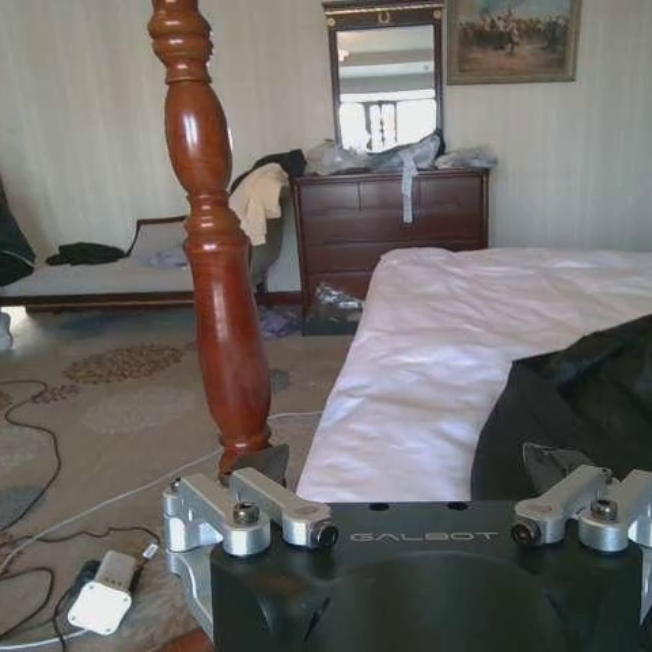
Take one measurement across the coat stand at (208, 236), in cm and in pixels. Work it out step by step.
Actual size ≈ 7.4 cm
Edge pixels: (186, 240), (242, 232)
Size in pixels = sqrt((242 - 186)^2 + (240 - 232)^2) = 57 px
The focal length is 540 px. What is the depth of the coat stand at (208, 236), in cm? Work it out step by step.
Distance = focal length * actual size / size in pixels = 540 * 7.4 / 57 = 70.1 cm
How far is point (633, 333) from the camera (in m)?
0.648
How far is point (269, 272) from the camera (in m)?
3.868
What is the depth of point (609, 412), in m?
0.519
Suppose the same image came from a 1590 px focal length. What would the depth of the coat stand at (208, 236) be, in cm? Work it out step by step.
Distance = focal length * actual size / size in pixels = 1590 * 7.4 / 57 = 206.4 cm
